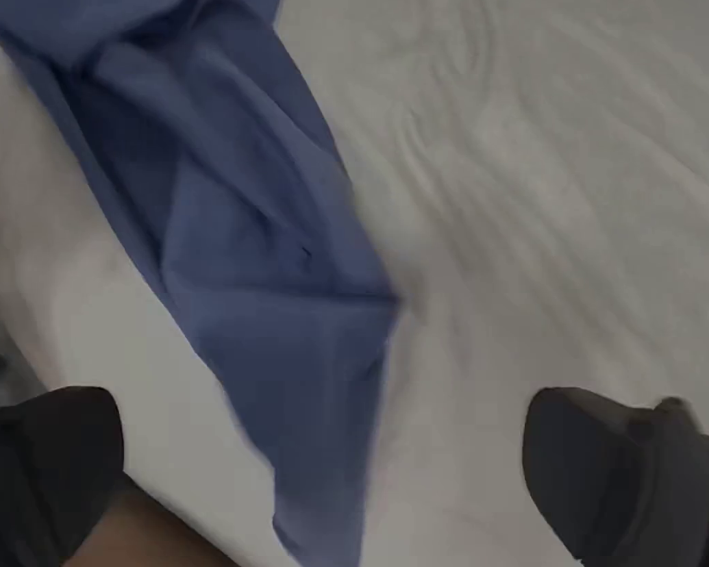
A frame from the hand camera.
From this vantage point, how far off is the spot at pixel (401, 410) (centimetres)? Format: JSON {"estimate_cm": 18.5}
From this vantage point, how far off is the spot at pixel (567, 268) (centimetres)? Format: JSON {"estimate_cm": 21.1}
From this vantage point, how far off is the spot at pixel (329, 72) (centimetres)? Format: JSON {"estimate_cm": 21.3}
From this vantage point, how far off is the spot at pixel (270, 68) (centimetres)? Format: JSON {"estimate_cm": 20.5}
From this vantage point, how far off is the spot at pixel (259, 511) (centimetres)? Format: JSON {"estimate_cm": 16.9}
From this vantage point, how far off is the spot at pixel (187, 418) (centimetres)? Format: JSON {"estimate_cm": 16.9}
